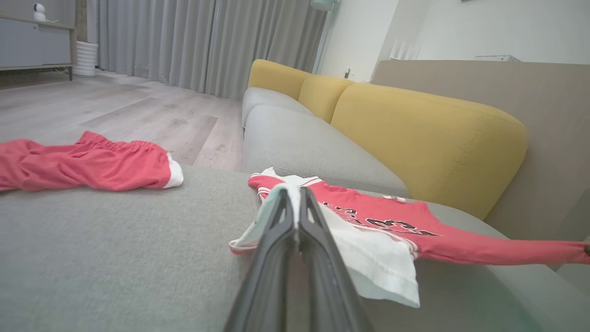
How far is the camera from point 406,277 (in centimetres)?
14.0

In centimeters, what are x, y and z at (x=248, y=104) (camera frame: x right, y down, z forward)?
(-38.3, -58.9, 185.1)

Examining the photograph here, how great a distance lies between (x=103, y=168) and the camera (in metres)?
0.316

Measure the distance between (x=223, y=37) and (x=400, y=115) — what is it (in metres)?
3.165

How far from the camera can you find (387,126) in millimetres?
1073

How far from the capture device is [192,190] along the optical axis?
35.3cm

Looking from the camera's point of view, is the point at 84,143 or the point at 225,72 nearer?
the point at 84,143

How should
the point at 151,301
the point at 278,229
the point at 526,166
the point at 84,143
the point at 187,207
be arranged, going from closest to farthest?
the point at 278,229
the point at 151,301
the point at 187,207
the point at 84,143
the point at 526,166

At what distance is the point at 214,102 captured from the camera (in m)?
2.974

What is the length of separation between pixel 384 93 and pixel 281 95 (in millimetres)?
1316

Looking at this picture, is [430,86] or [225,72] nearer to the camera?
[430,86]

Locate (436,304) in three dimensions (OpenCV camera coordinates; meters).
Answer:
(0.175, 0.159, 0.271)

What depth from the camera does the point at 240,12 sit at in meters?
3.091

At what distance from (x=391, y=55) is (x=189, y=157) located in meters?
1.718

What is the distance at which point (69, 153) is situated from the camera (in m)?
0.335

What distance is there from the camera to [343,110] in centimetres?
157.0

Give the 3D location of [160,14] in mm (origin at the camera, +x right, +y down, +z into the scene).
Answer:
(-1820, -2185, 2937)

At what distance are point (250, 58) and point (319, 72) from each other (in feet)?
3.499

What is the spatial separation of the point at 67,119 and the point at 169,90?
5.882 feet

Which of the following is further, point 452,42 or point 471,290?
point 452,42

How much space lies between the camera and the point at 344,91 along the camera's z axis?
1.642 m

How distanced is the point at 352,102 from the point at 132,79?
3.086 metres

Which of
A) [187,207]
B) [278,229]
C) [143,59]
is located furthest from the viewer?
[143,59]
